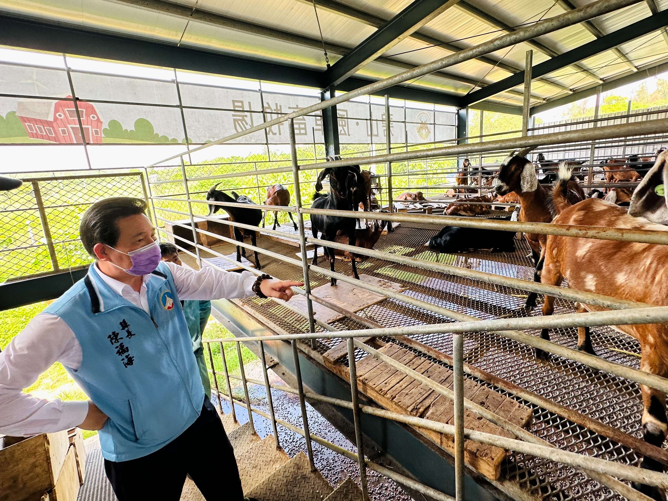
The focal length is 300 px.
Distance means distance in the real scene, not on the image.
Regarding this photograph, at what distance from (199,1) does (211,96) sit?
2934 mm

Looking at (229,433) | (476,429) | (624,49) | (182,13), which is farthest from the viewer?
(624,49)

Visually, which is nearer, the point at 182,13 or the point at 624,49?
the point at 182,13

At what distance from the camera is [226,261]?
5559mm

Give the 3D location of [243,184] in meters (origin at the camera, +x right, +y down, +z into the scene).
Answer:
(-4.71, -3.43, 15.47)

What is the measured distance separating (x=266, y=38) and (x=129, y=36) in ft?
10.1

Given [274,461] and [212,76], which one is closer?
[274,461]

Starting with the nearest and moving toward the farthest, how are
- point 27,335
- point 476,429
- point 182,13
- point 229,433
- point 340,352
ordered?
point 27,335, point 476,429, point 340,352, point 229,433, point 182,13

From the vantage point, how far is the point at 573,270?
80.9 inches

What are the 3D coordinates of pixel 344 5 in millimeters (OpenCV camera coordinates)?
(248, -5568, 6789)

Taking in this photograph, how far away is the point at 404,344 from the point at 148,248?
1862 millimetres

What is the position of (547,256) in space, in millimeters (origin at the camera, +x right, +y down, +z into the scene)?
(1783, 50, 2488)

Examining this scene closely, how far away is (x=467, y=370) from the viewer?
1811mm

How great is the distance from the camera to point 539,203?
337cm

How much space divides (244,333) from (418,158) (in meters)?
3.36

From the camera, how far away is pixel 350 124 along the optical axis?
1191 cm

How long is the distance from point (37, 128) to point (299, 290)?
795 centimetres

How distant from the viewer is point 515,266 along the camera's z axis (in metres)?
3.86

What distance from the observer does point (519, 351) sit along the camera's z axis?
2.26 m

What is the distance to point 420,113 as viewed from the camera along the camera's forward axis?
14812mm

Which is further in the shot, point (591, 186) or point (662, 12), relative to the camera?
point (662, 12)

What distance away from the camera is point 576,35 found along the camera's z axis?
10461mm

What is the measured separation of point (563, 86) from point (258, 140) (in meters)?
18.2
